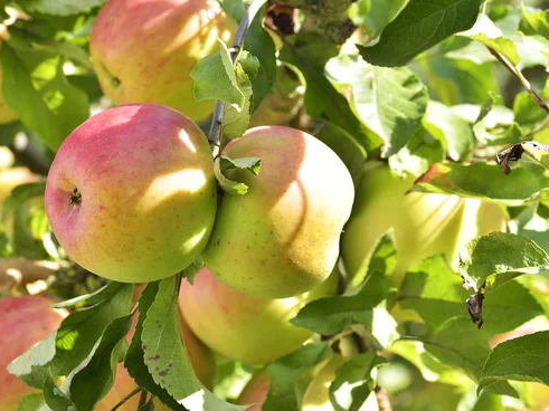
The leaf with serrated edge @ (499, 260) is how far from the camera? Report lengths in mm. The depth is 540 millimetres.
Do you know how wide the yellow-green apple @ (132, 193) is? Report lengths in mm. 76 millimetres
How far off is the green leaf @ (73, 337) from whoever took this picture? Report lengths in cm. Maybe 61.4 centimetres.
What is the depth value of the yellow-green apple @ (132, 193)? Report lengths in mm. That's 545 millimetres.
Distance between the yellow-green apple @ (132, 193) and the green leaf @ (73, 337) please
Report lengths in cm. approx 10.2 centimetres
